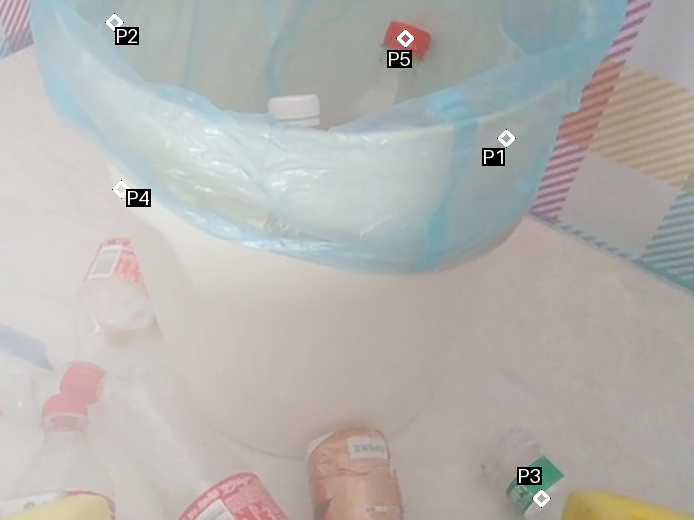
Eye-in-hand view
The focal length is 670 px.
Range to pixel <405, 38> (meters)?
About 0.444 m
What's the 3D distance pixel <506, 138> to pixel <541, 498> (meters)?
About 0.269 m
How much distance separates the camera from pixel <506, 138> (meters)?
About 0.268 m
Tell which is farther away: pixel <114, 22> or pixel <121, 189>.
Pixel <114, 22>
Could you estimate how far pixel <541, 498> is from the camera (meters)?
About 0.432 m
